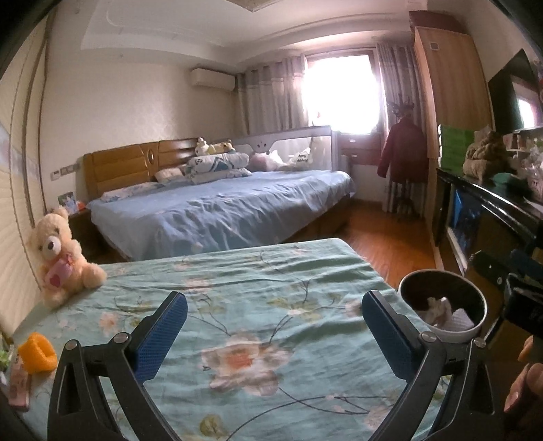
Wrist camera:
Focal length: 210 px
[request] Give me the range from the camera to the surface at (210, 68). Answer in a sentence.
[reply] I'd estimate 2.52 m.
[request] I want to know how far the surface at (199, 342) is from the camera. Tell me briefly.
[reply] Roughly 0.24 m.
[request] Does the gap between the lens and the surface at (313, 101) exceed 1 m? Return a boolean.
[reply] True
[request] Which would the camera see as farther away: the surface at (224, 189) or the surface at (412, 139)? Tell me briefly.
[reply] the surface at (412, 139)
